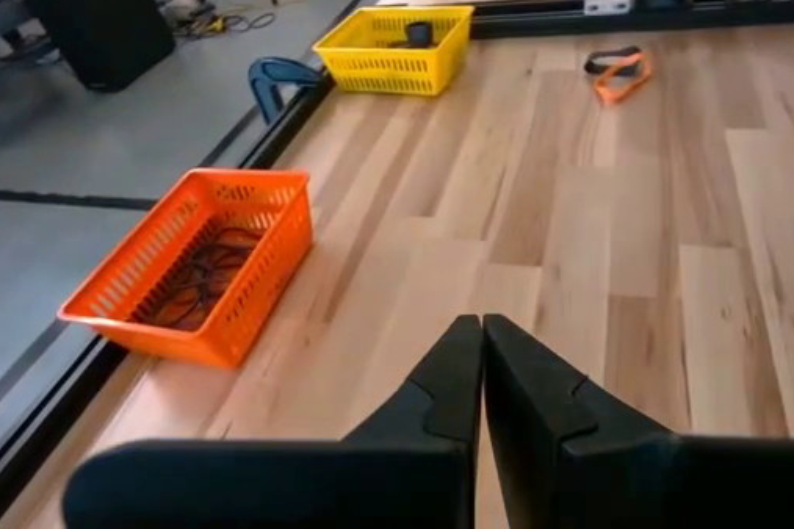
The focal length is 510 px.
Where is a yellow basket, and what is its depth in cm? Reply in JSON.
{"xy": [370, 68], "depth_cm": 54.2}
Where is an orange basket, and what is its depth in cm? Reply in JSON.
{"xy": [235, 202], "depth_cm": 40.9}
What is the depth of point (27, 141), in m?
2.723
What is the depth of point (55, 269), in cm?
186.7
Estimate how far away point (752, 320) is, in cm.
29.4
